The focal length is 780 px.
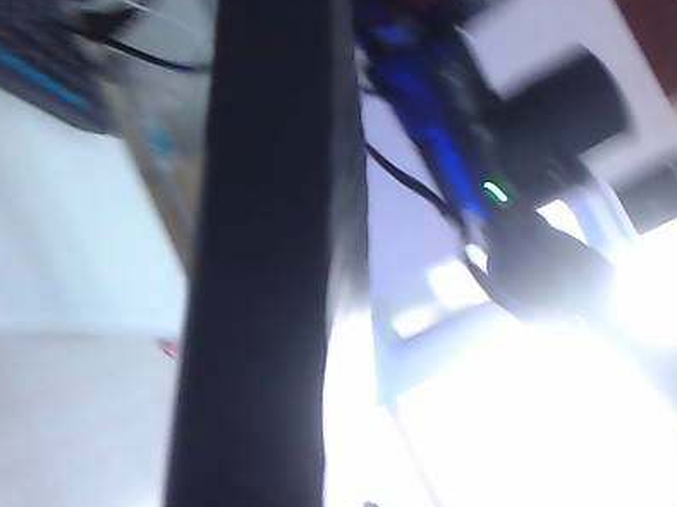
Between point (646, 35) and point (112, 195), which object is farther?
point (646, 35)

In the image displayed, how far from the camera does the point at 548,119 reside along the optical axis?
1.396ft

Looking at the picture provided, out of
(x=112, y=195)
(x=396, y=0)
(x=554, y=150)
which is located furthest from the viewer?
(x=112, y=195)

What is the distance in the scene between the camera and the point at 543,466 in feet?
9.986

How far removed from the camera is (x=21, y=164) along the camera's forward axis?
0.454 meters

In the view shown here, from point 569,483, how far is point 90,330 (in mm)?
2925

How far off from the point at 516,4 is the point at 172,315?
42.6cm

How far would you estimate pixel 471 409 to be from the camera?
3021 mm

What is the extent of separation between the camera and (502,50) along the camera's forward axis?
28.24 inches

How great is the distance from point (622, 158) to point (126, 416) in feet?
1.588

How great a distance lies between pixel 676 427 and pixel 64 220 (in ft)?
1.258

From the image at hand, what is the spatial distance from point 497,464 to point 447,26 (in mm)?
2856

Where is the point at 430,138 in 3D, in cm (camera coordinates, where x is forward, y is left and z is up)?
(43.2, -5.1, 6.5)

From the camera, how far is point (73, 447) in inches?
18.90

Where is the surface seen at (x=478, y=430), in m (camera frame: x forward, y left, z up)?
(3.027, -0.542, -0.683)

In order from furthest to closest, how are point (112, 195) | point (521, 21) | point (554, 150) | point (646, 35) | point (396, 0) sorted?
1. point (646, 35)
2. point (521, 21)
3. point (112, 195)
4. point (554, 150)
5. point (396, 0)

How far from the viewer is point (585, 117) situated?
1.390 ft

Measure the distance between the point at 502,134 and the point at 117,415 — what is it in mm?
321

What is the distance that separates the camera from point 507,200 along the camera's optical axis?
0.436 meters

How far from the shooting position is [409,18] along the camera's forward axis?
1.273 ft

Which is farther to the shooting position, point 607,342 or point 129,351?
point 129,351

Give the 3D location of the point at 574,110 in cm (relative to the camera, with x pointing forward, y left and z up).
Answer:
(42.4, -13.1, 7.9)

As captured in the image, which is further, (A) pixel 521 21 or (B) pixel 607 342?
(A) pixel 521 21
